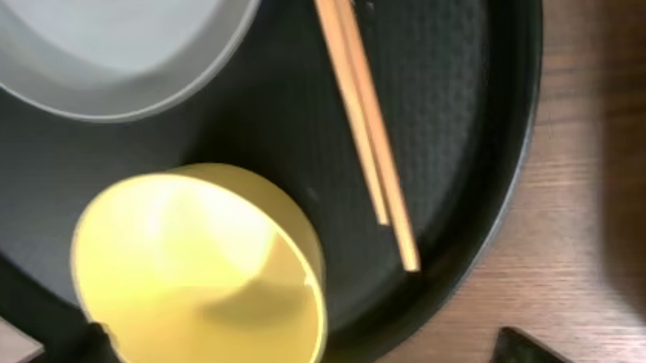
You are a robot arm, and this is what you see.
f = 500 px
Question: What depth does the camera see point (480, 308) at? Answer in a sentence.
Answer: Relative to the camera, point (480, 308) sits at a depth of 243 millimeters.

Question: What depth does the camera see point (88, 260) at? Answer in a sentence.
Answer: Relative to the camera, point (88, 260) sits at a depth of 225 millimeters.

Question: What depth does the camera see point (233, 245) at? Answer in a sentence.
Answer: Relative to the camera, point (233, 245) sits at a depth of 253 millimeters.

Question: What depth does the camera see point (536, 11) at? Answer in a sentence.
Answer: Relative to the camera, point (536, 11) sits at a depth of 169 millimeters.

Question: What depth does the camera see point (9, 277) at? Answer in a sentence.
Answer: Relative to the camera, point (9, 277) sits at a depth of 305 millimeters.

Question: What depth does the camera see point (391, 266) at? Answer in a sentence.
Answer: Relative to the camera, point (391, 266) sits at a depth of 241 millimeters.

